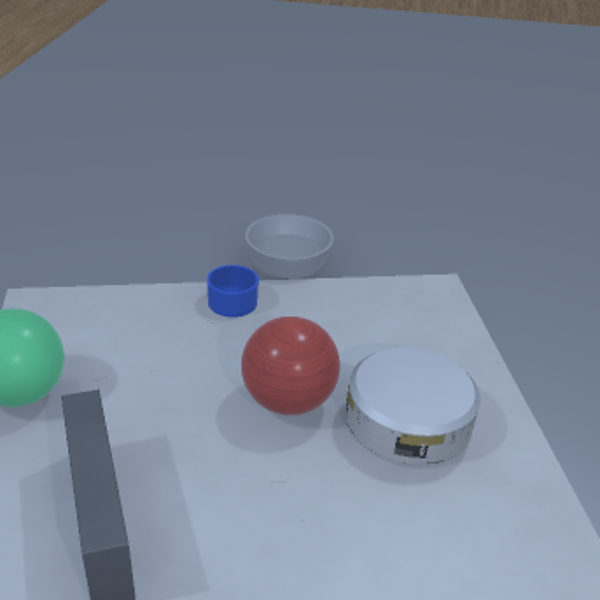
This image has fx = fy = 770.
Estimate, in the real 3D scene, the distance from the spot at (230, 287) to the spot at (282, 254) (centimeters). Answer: Approximately 7.0 centimeters.
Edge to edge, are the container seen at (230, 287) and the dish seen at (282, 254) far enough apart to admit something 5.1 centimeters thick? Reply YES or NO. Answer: NO.
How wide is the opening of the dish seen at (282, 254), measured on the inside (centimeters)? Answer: Approximately 7.2 centimeters.
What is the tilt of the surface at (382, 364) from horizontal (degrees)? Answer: Approximately 1°.
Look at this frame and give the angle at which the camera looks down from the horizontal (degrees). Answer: Approximately 35°.
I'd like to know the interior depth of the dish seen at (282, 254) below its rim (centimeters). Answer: Approximately 1.7 centimeters.
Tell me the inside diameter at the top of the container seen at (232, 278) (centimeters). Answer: Approximately 3.8 centimeters.
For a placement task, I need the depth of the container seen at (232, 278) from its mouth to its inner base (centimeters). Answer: Approximately 1.8 centimeters.
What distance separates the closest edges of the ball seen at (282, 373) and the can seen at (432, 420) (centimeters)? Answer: Approximately 0.7 centimeters.
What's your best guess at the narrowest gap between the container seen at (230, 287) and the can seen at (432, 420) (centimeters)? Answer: Approximately 12.0 centimeters.
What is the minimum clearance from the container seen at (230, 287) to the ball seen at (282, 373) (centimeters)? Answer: Approximately 7.2 centimeters.
